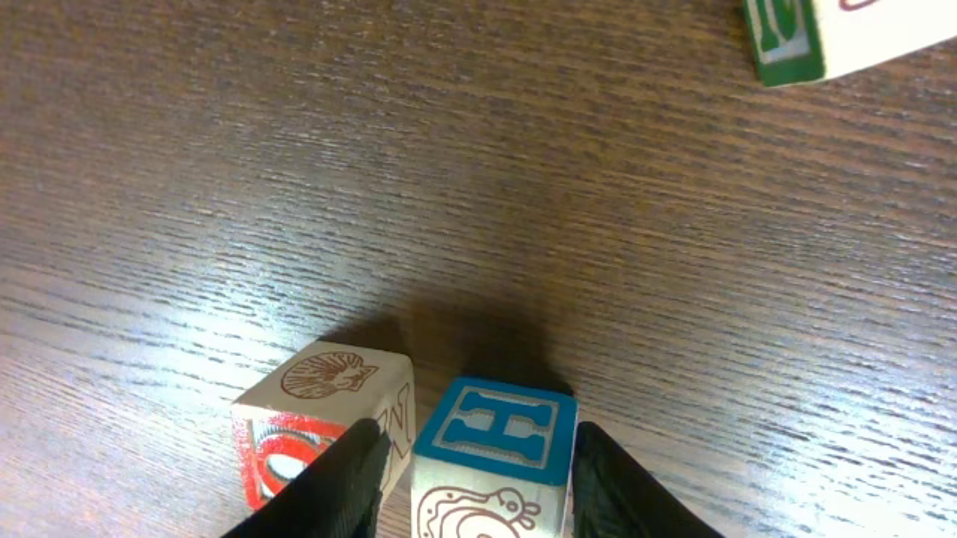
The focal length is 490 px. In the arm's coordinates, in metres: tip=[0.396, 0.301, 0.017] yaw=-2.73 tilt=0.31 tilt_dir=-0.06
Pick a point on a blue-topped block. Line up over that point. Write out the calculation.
Blue-topped block: at (500, 428)
Spot straight below the gripper: (473, 445)
Error right in the picture ≈ 0.004 m
Error up in the picture ≈ -0.001 m
Picture right, in the arm's axes = (cos(yaw), sin(yaw)) = (cos(-2.73), sin(-2.73)) = (-0.916, -0.400)
Picture up, in the arm's axes = (-sin(yaw), cos(yaw)) = (0.400, -0.916)
Move = error right · picture right + error up · picture up = 0.004 · (-0.916, -0.400) + (-0.001) · (0.400, -0.916) = (-0.004, -0.001) m
New position = tip + move = (0.396, 0.301) + (-0.004, -0.001) = (0.392, 0.300) m
Length of the move = √((-0.004)² + (-0.001)²) = 0.004 m
Already lined up (within 0.02 m)? 0.004 < 0.02, so yes
